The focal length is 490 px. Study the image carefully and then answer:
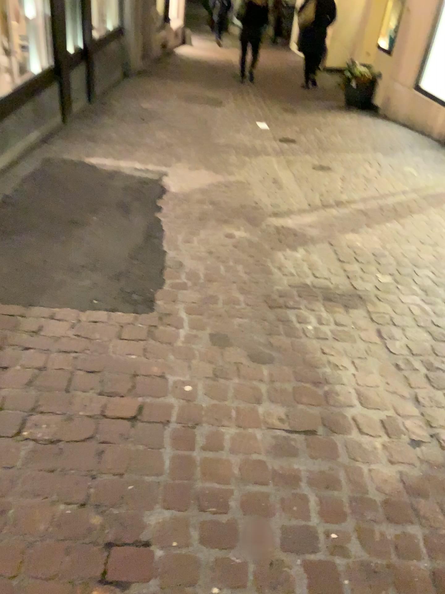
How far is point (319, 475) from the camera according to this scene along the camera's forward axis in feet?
4.91

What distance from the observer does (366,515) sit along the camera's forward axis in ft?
4.58

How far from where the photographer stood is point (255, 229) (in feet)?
10.0

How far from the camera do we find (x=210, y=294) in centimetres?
233

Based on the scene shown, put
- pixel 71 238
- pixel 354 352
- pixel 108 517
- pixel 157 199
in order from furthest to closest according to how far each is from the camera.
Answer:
pixel 157 199
pixel 71 238
pixel 354 352
pixel 108 517

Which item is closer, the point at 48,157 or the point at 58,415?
the point at 58,415

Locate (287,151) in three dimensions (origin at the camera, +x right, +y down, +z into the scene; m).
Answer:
(0.64, -1.35, 4.75)

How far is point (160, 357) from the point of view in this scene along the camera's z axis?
1.89 m

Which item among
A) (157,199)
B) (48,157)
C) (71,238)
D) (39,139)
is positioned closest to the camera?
(71,238)

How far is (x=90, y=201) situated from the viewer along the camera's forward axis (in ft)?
10.2

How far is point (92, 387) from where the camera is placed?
5.59 ft

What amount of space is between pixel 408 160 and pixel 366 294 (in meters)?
3.04

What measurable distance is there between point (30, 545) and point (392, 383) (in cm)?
137

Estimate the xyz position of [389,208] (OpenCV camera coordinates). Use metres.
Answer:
(1.24, -0.60, 3.63)

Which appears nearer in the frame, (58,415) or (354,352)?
(58,415)

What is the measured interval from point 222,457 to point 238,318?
78 centimetres

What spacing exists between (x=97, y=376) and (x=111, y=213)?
148 cm

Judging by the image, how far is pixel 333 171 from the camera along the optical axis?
4316mm

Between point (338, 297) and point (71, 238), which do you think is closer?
point (338, 297)

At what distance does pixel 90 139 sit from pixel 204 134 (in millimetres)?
1183

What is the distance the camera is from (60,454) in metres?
1.45

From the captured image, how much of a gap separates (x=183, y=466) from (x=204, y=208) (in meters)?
2.07

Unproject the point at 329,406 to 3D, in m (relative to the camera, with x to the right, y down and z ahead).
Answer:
(0.39, 0.42, 1.77)
